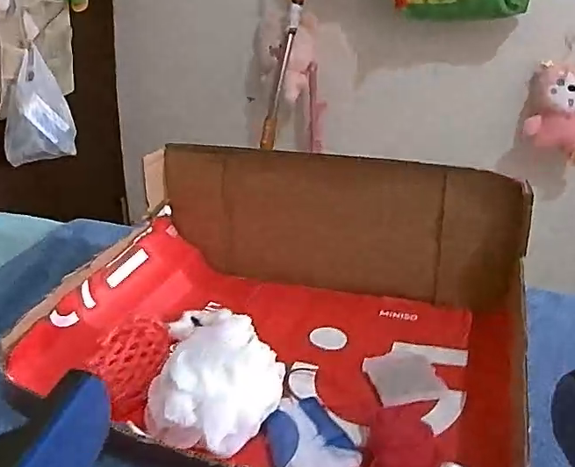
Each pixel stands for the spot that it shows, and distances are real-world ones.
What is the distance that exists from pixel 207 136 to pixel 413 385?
55.68 inches

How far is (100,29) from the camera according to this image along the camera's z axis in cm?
161.2

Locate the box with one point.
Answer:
[513,337]

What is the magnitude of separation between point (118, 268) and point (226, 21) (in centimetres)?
121.9

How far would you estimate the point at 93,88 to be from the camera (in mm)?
1659

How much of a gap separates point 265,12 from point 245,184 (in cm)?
109.9

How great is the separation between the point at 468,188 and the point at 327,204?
0.131m

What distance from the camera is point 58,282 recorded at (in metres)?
0.553

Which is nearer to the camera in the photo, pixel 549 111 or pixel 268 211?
pixel 268 211

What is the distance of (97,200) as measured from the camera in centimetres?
178.2

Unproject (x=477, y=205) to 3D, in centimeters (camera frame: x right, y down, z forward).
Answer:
(16.4, -2.4, 44.7)

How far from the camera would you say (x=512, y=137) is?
1304 mm

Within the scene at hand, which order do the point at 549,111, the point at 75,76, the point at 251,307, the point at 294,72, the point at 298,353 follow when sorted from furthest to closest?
the point at 75,76
the point at 294,72
the point at 549,111
the point at 251,307
the point at 298,353

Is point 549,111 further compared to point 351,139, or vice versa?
point 351,139

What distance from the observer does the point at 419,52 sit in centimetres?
132.1

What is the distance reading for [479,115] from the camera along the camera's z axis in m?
1.319

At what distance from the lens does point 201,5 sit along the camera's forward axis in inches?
60.03

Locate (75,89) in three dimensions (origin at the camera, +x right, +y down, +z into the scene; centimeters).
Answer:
(-68.1, -44.9, 157.8)
